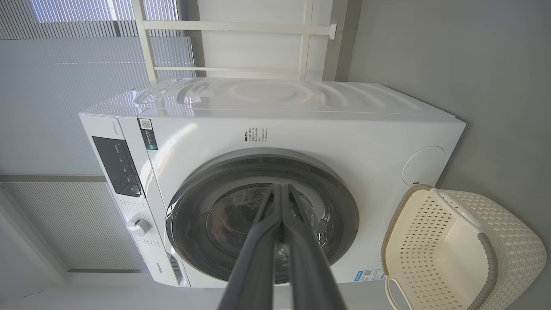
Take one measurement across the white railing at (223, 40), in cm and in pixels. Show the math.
Real size ≈ 82.4 cm
Opposite edges: (140, 40), (309, 40)
Apparent size = 309 − 140 = 169 px
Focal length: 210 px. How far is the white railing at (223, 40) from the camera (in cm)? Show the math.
Depth = focal length × real size ÷ apparent size = 210 × 82.4 ÷ 169 = 102.4 cm
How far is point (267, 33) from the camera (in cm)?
106.3
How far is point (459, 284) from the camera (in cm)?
45.7
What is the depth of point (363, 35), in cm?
89.4
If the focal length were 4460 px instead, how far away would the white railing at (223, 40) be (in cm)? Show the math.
Depth = focal length × real size ÷ apparent size = 4460 × 82.4 ÷ 169 = 2174.6 cm
